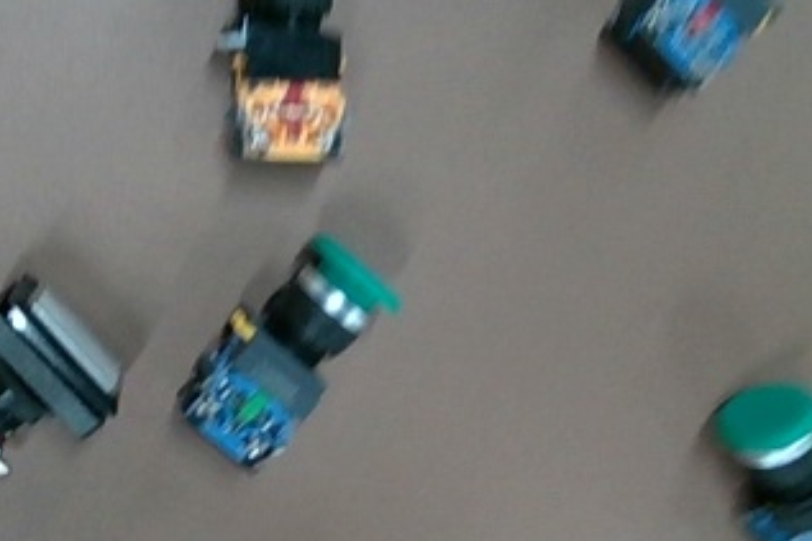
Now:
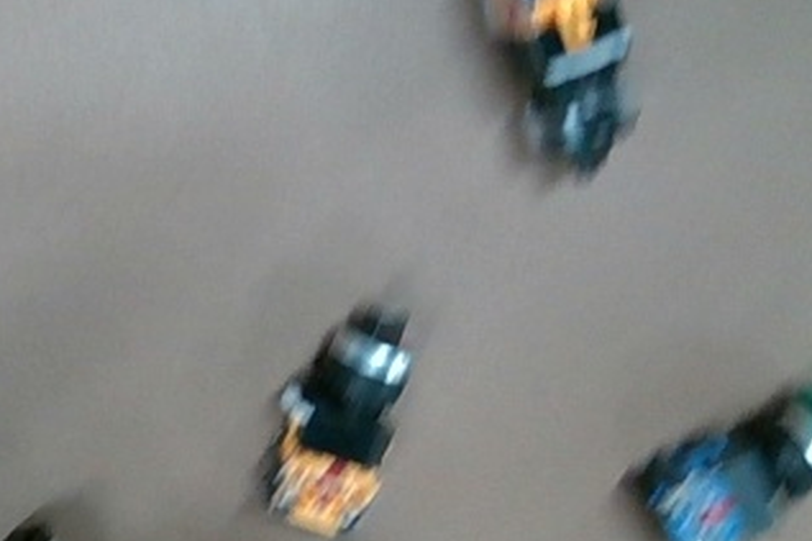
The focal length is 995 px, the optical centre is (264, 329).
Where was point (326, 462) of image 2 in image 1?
[282, 88]
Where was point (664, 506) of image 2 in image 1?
[647, 28]
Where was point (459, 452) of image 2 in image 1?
[423, 60]
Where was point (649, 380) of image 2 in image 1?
out of view
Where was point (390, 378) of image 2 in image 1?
out of view
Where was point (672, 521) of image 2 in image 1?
[660, 39]
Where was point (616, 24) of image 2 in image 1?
out of view
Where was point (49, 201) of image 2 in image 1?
out of view
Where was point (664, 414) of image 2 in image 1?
out of view
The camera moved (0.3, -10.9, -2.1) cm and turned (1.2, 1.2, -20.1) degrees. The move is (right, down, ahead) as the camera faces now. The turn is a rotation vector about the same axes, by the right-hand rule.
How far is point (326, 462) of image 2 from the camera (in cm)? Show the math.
Match in image 1: (282, 88)
Lens distortion: small
Corrected for the turn = (282, 88) rotated by (-1.2, -1.2, 20.1) degrees = (339, 127)
Disparity in y = 127 - 462 = -335 px
Pixels from centre = 127 - 329 = -202 px
Depth = (focal length * move down - pixels from centre * move ahead) / disparity = (995 * (-10.9) - (-202) * (-2.1)) / (-335) = (-10845.5 - 424.2) / (-335) = -11269.7 / (-335) = 33.6 cm
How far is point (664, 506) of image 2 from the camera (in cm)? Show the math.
Match in image 1: (647, 28)
Lens distortion: small
Corrected for the turn = (647, 28) rotated by (-1.2, -1.2, 20.1) degrees = (697, 197)
Disparity in y = 197 - 506 = -309 px
Pixels from centre = 197 - 329 = -132 px
Depth = (focal length * move down - pixels from centre * move ahead) / disparity = (995 * (-10.9) - (-132) * (-2.1)) / (-309) = (-10845.5 - 277.2) / (-309) = -11122.7 / (-309) = 36.0 cm
